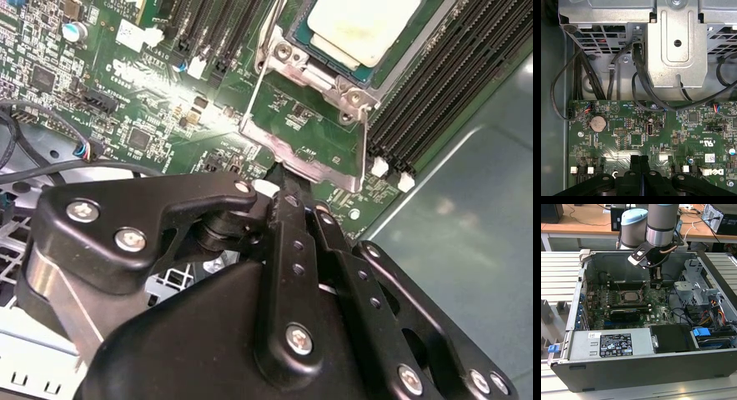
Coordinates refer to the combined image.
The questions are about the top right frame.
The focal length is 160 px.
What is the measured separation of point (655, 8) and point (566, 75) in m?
0.134

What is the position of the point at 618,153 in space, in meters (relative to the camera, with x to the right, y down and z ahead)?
(-0.026, 0.072, 0.208)

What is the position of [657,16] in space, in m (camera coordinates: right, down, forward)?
(0.015, -0.066, 0.133)

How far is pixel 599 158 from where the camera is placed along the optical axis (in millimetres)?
206

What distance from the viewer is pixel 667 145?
0.212 m

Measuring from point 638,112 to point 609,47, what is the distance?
8.8 cm

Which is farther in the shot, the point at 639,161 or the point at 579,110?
the point at 579,110

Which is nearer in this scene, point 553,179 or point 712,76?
point 553,179

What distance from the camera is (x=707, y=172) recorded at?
0.192 metres

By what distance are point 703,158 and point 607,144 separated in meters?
0.126

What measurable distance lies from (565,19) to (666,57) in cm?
9.0

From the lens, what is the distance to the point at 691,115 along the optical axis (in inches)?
8.44

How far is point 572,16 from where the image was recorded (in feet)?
0.428

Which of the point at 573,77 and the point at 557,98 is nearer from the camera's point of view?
the point at 557,98

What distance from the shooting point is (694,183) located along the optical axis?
4.03 inches

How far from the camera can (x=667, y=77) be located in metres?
0.131

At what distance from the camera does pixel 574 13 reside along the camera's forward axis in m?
0.130
